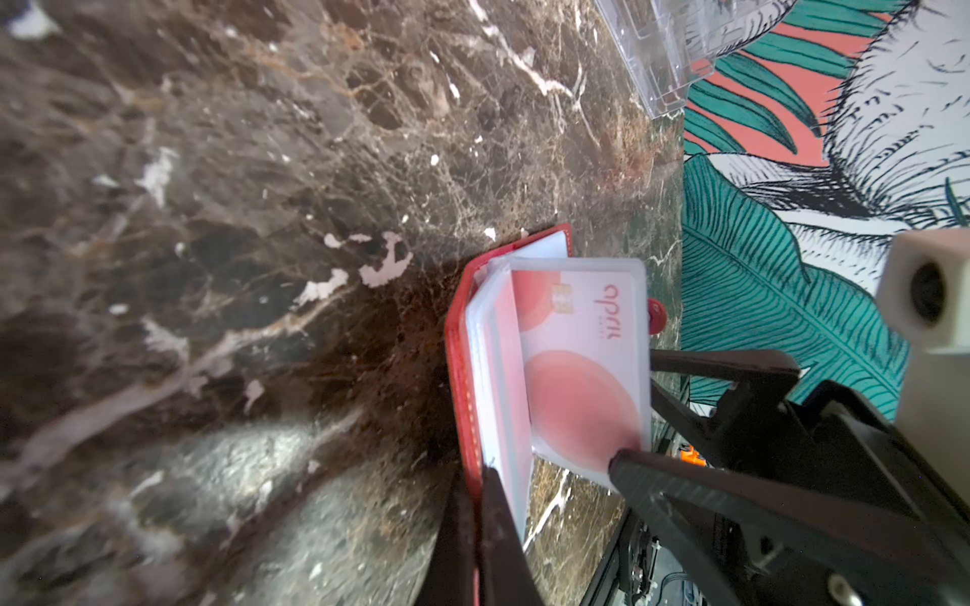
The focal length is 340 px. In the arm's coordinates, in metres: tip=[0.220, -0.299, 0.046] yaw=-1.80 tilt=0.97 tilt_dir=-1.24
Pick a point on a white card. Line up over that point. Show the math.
White card: pixel (577, 367)
Going straight down, the gripper lands at: (395, 453)
Error right in the image: about 0.054 m
Error up in the image: about 0.024 m
Image right, in the arm's axes = (cos(yaw), sin(yaw)) = (cos(-1.80), sin(-1.80)) = (-0.227, -0.974)
Image up, in the arm's axes = (-sin(yaw), cos(yaw)) = (0.974, -0.227)
Move = error right * image right + error up * image up = 0.054 * (-0.227, -0.974) + 0.024 * (0.974, -0.227) = (0.011, -0.058) m
Target = tip + move = (0.220, -0.299) + (0.011, -0.058) = (0.231, -0.357) m
Distance to move = sqrt(0.011^2 + (-0.058)^2) = 0.059 m
Lined up before moving (within 0.02 m)? 0.059 >= 0.02, so no
